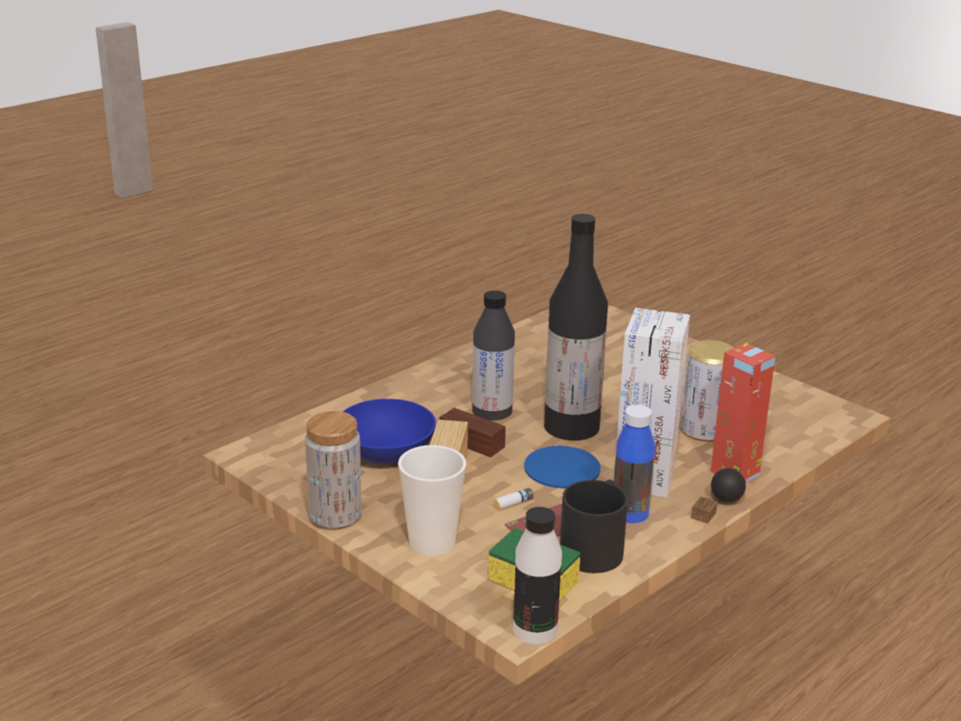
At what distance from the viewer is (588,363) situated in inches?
65.77

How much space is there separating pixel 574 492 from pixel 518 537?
87 millimetres

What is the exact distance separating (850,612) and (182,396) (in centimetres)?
174.3

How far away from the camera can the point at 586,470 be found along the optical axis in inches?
64.85

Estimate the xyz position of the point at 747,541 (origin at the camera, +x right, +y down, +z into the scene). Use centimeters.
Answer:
(58.1, 39.5, 281.2)

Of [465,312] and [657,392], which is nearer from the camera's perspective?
[657,392]

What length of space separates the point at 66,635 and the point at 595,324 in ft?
4.577

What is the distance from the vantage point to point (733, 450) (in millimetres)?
1616

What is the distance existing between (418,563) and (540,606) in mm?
197

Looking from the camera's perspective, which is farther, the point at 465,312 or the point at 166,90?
the point at 166,90

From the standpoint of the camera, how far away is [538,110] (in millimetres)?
5739

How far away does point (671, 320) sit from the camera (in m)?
1.550

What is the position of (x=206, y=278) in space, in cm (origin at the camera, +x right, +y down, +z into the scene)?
(-85.5, -25.6, 402.9)

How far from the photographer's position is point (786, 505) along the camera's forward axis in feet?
9.658

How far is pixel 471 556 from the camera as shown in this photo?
1.485 meters

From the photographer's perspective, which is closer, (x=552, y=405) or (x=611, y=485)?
(x=611, y=485)

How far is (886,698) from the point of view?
237.5cm
